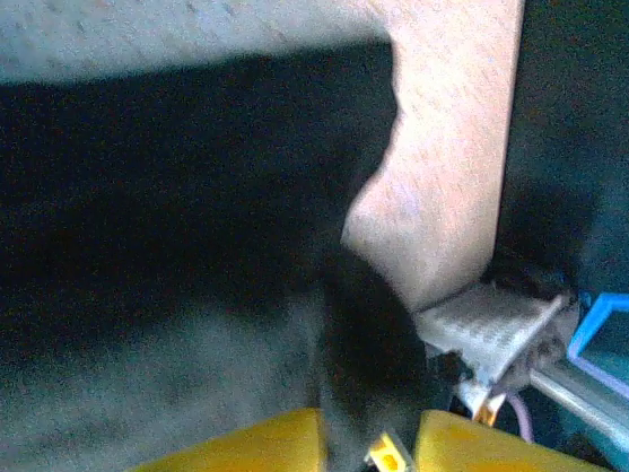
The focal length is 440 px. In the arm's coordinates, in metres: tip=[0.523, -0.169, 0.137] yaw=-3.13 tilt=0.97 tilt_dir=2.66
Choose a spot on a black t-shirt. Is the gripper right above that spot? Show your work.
Black t-shirt: at (168, 169)
Spot straight below the gripper: (104, 219)
Gap right in the image ≈ 0.027 m
Gap up in the image ≈ 0.003 m
Image right, in the arm's axes = (cos(yaw), sin(yaw)) = (cos(-3.13), sin(-3.13)) = (-1.000, -0.012)
Image up, in the arm's axes = (-sin(yaw), cos(yaw)) = (0.012, -1.000)
Move = gap right × image right + gap up × image up = 0.027 × (-1.000, -0.012) + 0.003 × (0.012, -1.000) = (-0.027, -0.003) m
New position = tip + move = (0.523, -0.169) + (-0.027, -0.003) = (0.496, -0.172) m
Distance to move = √((-0.027)² + (-0.003)²) = 0.027 m
Lined up (within 0.02 m)? 0.027 ≥ 0.02, so no
